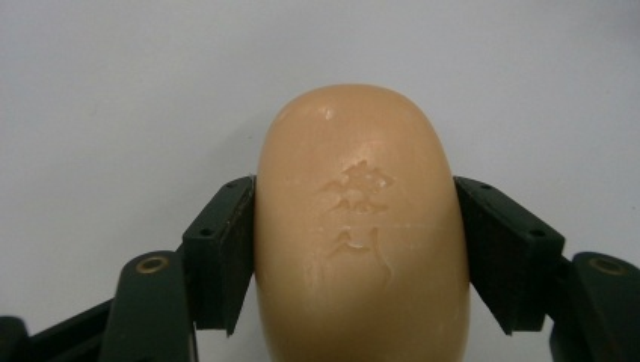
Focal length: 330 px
> I need to know which of the spot at pixel x=273, y=61 and the tan soap bar seen at x=361, y=227 is farther from the camera.
the spot at pixel x=273, y=61
> Find the real distance, not the image one, between the tan soap bar seen at x=361, y=227 and the spot at pixel x=273, y=61. No need to be exact. Write numbers in words.
five inches
> Not the pixel distance, the real one: how far is the spot at pixel x=184, y=86 from the spot at pixel x=133, y=77? No need to be exact. Write numbers in words.
one inch
> Determine the distance from the spot at pixel x=127, y=169 to the spot at pixel x=302, y=26. No need to be exact. Write numbers in words.
five inches
> camera to the spot at pixel x=133, y=77 distance pls
No need to be exact. Write numbers in words.
seven inches
> Tell me the distance between the camera and the spot at pixel x=127, y=169. No need to be exact. Write numbers in words.
six inches
